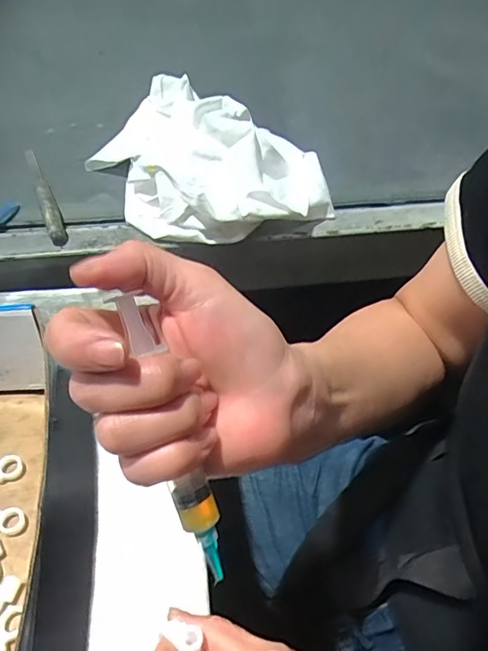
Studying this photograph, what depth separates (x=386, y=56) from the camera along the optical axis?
0.799 metres

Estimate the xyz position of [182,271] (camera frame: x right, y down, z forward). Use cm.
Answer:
(-2.6, -2.3, 20.4)

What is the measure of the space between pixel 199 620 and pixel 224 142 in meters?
0.434

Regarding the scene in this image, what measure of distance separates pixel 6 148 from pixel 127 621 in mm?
571

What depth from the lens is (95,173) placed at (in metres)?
0.586

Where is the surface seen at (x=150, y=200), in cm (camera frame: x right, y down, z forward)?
(-10.0, -13.4, 51.9)

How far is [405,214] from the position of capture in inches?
21.84

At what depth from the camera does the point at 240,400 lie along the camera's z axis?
0.203 meters

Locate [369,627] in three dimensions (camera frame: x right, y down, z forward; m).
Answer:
(0.097, 0.232, 0.375)

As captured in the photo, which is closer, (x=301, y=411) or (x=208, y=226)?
(x=301, y=411)

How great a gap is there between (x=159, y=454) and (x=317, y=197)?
40.9 cm

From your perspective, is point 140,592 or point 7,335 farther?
point 7,335

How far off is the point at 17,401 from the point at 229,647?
284 mm

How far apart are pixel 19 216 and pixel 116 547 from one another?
1.204 feet

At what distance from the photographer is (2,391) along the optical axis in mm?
406

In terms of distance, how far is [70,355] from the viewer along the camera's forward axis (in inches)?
6.62

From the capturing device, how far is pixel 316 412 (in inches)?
9.04

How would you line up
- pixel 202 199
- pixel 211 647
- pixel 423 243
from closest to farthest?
pixel 211 647, pixel 202 199, pixel 423 243

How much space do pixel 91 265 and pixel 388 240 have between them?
0.432 metres

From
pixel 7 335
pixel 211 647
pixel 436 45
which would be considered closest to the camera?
pixel 211 647

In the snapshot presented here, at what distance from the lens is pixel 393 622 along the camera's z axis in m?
0.352

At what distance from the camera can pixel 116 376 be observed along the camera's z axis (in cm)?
17.3

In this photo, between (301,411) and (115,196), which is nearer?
(301,411)
